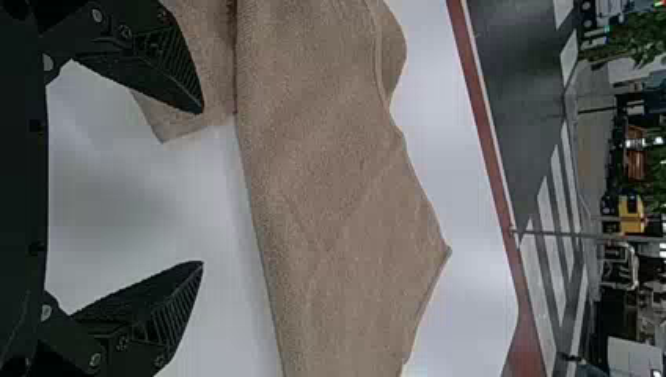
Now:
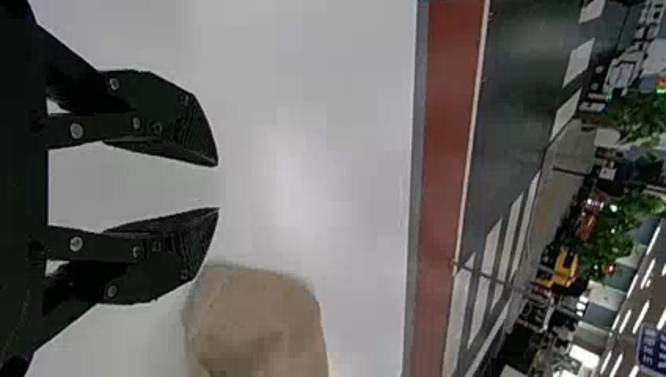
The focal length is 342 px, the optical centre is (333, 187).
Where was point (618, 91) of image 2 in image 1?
[615, 19]
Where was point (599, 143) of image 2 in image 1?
[614, 80]
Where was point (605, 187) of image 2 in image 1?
[639, 122]
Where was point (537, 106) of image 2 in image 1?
[539, 57]
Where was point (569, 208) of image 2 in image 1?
[609, 153]
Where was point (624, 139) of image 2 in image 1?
[640, 62]
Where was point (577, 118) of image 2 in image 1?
[583, 59]
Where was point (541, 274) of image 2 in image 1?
[607, 227]
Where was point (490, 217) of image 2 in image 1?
[533, 179]
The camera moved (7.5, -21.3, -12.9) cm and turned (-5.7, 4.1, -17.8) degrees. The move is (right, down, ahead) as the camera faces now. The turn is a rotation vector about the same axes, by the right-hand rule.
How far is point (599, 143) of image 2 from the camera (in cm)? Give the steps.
Same point in image 1: (614, 80)
Lens distortion: small
With the camera's turn undone = (614, 80) rotated by (5.7, -4.1, 17.8) degrees = (604, 135)
Parallax in y = 135 − 143 = -8 px, too small to triangulate
Depth by eye ≈ 791.0 cm
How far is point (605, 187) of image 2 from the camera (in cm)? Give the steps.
Same point in image 1: (639, 122)
Lens distortion: small
With the camera's turn undone = (639, 122) rotated by (5.7, -4.1, 17.8) degrees = (610, 181)
Parallax in y = 181 − 187 = -6 px, too small to triangulate
Depth by eye ≈ 899.9 cm
